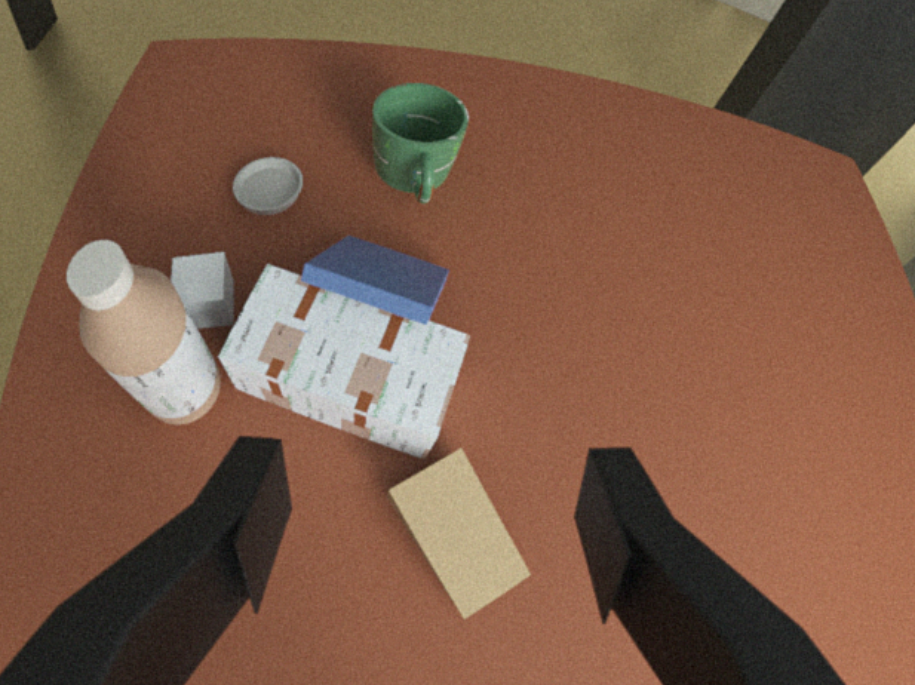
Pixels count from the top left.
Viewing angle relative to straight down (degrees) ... 27
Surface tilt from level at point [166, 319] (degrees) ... 62
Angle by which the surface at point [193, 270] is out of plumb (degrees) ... 90
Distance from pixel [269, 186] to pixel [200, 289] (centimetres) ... 13
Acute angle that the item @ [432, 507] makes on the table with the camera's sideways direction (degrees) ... 57
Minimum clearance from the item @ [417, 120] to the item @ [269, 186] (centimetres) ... 6
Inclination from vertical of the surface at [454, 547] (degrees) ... 75
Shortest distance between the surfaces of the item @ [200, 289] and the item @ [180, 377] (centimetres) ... 1
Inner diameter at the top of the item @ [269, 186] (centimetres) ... 5
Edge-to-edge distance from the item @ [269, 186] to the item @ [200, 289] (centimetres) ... 6
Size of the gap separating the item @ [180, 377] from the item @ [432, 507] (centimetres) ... 13
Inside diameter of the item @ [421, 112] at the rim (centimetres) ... 7
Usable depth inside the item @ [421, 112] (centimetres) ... 6
